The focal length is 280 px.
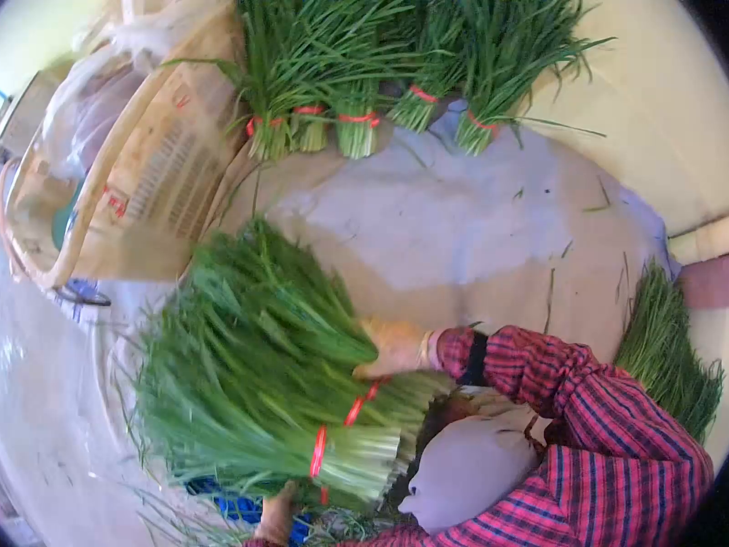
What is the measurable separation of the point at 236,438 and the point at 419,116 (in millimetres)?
667

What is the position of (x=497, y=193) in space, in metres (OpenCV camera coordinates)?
(0.299, -0.174, 0.557)

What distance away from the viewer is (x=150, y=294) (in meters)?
0.374

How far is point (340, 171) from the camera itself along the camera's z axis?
562 millimetres

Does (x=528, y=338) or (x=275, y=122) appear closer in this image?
(x=528, y=338)

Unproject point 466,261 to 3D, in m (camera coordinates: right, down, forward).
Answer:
(0.205, -0.023, 0.542)

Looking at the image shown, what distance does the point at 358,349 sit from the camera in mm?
418

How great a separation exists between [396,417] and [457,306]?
0.847 ft

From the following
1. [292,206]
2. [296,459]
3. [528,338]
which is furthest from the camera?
[292,206]

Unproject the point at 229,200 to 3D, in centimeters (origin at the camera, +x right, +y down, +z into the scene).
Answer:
(-29.5, -16.1, 55.3)

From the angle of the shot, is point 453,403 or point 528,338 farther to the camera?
point 453,403

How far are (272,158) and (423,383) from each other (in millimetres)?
527

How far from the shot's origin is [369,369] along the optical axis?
393 millimetres

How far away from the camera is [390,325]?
412 mm

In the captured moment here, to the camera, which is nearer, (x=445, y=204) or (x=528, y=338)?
(x=528, y=338)

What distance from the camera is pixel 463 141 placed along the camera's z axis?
1.821ft

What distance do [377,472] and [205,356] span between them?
11.09 inches

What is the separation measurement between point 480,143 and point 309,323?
513mm

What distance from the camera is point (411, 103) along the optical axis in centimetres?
51.8

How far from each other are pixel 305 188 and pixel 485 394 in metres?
0.563

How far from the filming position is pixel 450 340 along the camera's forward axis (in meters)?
0.351

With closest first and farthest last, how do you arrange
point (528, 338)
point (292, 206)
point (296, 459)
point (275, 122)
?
point (296, 459) < point (528, 338) < point (275, 122) < point (292, 206)

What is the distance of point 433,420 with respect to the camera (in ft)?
1.662
